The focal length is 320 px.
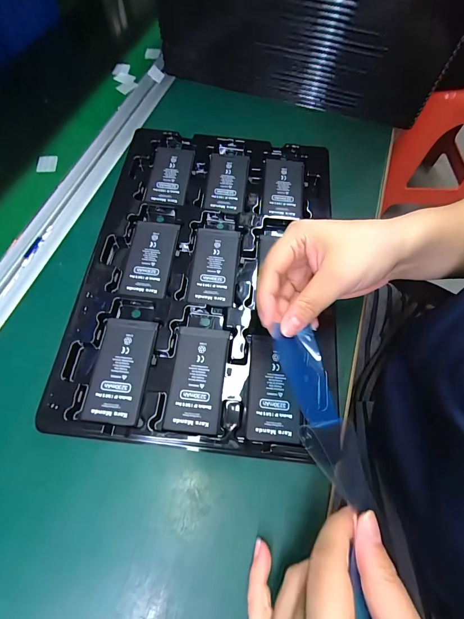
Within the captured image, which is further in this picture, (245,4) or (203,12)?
(203,12)

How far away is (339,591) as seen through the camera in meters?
0.145

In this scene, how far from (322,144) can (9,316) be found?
45.9cm

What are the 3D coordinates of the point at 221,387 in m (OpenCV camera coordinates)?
(-0.009, 0.063, 0.258)

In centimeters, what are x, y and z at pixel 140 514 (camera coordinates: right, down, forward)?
(-6.4, 14.4, 22.4)

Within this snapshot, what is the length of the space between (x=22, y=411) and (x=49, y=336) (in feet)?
0.202

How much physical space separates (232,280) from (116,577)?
0.235 metres

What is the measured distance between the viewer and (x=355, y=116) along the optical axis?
0.408 metres

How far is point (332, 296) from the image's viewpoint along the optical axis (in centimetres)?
22.5

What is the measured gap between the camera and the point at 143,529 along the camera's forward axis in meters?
0.219

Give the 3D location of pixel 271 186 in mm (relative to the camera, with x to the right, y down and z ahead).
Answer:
(44, -136, 350)

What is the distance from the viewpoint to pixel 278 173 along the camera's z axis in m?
0.360

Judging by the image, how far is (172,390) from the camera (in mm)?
256

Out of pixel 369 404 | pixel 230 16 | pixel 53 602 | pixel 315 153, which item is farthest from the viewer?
pixel 230 16

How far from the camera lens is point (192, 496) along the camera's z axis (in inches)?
9.05

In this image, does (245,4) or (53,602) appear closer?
(53,602)

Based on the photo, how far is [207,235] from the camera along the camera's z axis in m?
0.321

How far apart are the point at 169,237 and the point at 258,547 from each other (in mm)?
263

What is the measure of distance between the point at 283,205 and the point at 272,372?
18.2 cm

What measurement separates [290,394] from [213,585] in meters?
0.136

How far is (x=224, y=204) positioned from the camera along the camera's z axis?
339 mm

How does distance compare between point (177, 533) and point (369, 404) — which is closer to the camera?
point (177, 533)

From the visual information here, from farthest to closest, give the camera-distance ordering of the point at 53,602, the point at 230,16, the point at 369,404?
the point at 230,16
the point at 369,404
the point at 53,602
